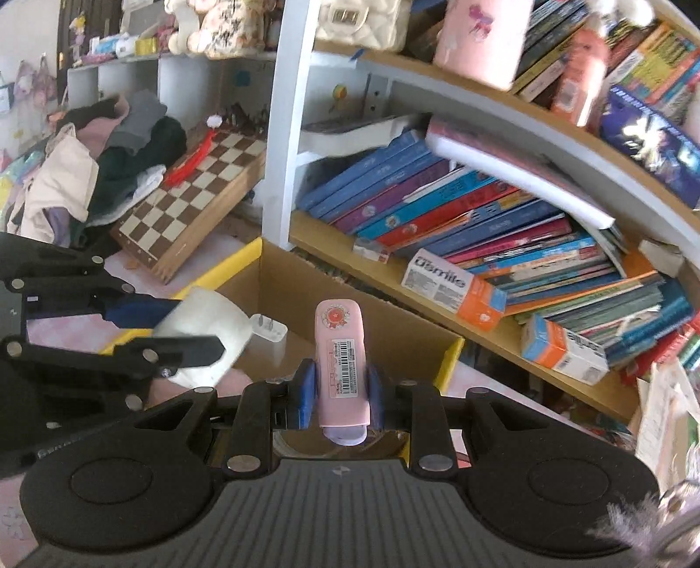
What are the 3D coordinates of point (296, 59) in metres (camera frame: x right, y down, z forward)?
(-0.051, -0.276, 0.315)

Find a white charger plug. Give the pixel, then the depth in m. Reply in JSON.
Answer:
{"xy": [267, 328], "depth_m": 0.343}

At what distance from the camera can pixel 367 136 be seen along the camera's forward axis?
37.8 centimetres

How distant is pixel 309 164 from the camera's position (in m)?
0.47

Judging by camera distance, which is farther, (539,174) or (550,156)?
(550,156)

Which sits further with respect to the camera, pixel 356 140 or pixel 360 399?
pixel 356 140

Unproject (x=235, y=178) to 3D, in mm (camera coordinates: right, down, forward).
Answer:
(-155, -170, 452)

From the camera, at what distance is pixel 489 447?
0.202 ft

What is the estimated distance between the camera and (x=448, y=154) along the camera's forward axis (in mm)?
263

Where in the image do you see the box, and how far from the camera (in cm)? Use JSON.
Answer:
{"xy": [451, 350], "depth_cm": 28.6}

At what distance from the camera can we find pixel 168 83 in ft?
1.77

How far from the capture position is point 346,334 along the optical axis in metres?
0.15

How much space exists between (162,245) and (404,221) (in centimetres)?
34.8

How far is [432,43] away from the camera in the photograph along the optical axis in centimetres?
29.6

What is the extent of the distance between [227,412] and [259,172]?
1.552 ft

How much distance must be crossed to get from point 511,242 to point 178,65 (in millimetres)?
742

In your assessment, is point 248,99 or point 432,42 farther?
point 248,99

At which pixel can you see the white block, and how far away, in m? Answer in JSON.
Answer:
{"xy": [206, 323], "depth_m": 0.158}

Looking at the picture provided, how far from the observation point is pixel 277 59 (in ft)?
1.06

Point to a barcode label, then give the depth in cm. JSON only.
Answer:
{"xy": [340, 363], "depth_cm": 14.1}

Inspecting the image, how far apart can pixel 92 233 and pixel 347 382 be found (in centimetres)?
51.3
